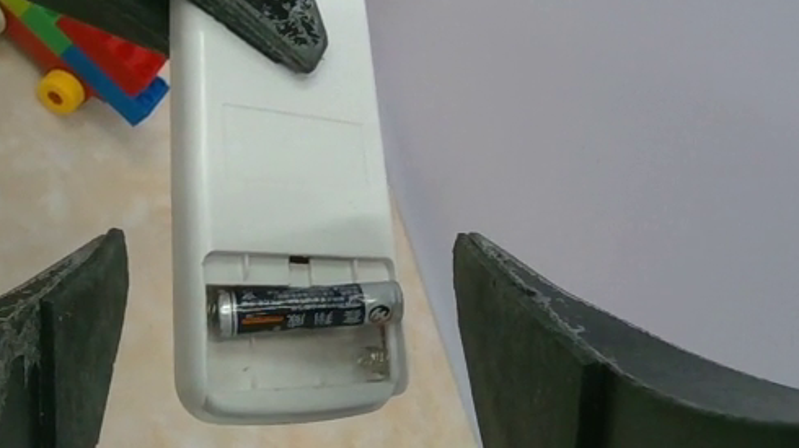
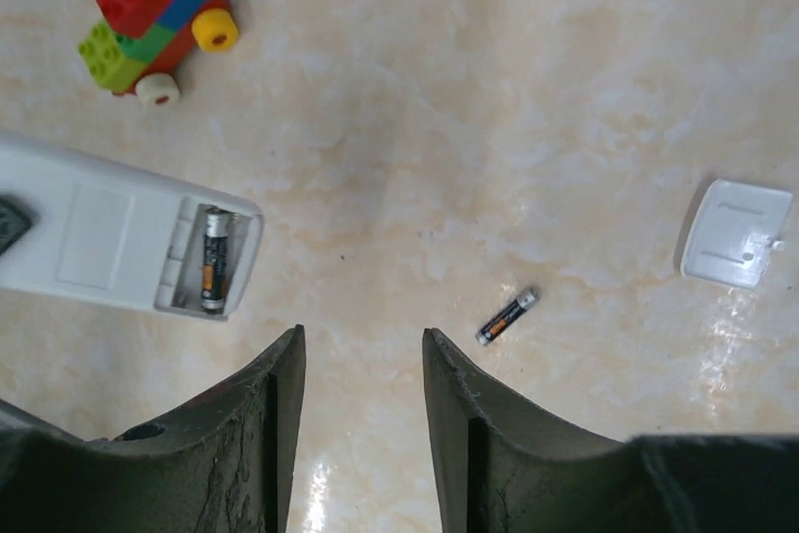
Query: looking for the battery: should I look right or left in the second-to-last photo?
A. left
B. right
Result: A. left
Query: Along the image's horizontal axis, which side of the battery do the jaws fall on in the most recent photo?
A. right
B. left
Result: B. left
